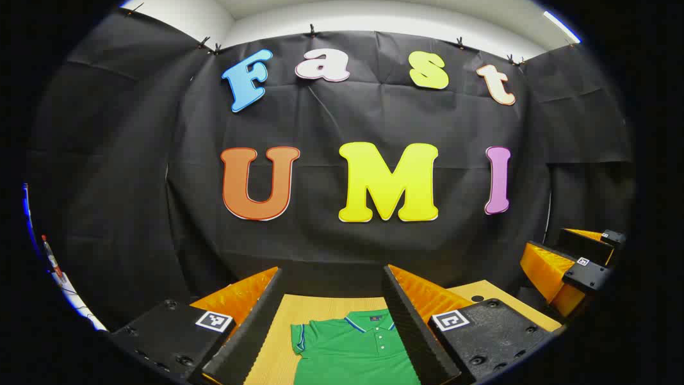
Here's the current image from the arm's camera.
depth check: the surface at <171, 147> vs the surface at <333, 328>, which is farther Answer: The surface at <171, 147>
distance camera the surface at <485, 183> Answer: 24.5 in
Tell me if the surface at <345, 132> is nearer to the camera than 50 in. Return a boolean. Answer: True
Of the surface at <357, 198> and the surface at <437, 319>, which lies nearer to the camera? Answer: The surface at <437, 319>
How far does the surface at <312, 57> lie from the point of view of this shot? Answer: 26.7 in
